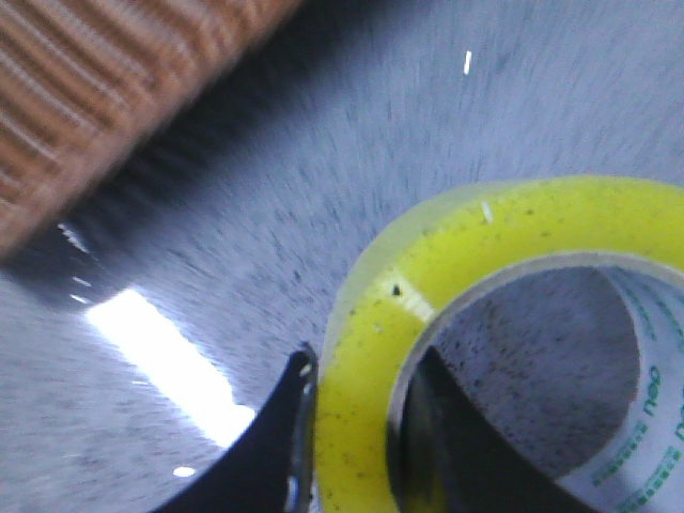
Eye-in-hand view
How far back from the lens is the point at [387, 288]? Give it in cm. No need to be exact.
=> About 9 cm
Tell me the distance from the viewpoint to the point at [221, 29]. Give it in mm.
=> About 199 mm
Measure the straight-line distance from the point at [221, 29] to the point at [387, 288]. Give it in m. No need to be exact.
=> About 0.15 m
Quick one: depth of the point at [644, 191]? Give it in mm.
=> About 89 mm
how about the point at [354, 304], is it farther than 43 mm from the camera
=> Yes
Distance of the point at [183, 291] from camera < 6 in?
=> No
